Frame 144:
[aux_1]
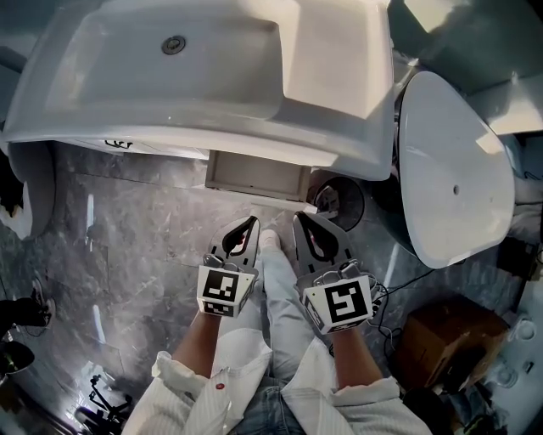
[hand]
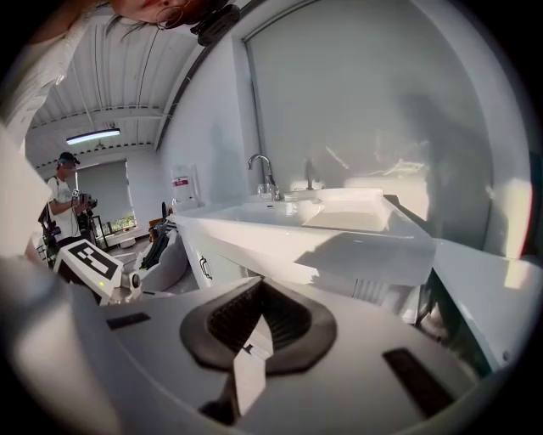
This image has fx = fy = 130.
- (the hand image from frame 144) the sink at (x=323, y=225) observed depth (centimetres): 26
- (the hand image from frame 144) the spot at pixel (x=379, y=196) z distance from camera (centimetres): 39
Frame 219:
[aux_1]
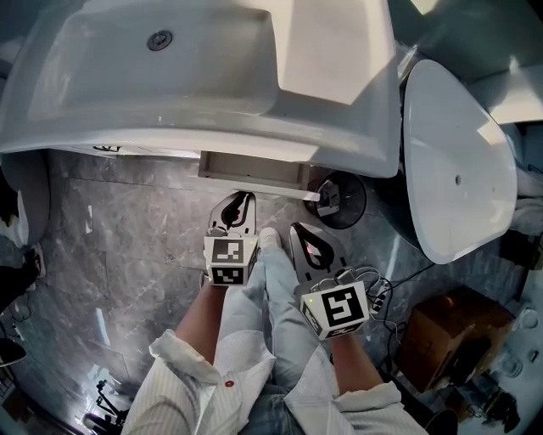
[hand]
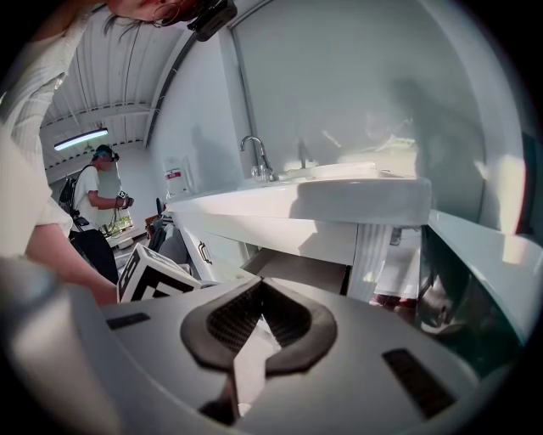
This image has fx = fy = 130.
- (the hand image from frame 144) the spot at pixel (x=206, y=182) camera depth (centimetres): 124
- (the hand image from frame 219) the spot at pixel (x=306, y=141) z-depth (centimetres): 68
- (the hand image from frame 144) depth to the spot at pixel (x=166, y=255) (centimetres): 103
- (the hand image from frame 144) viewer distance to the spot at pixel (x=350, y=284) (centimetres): 16
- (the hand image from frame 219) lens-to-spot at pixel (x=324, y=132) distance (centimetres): 60
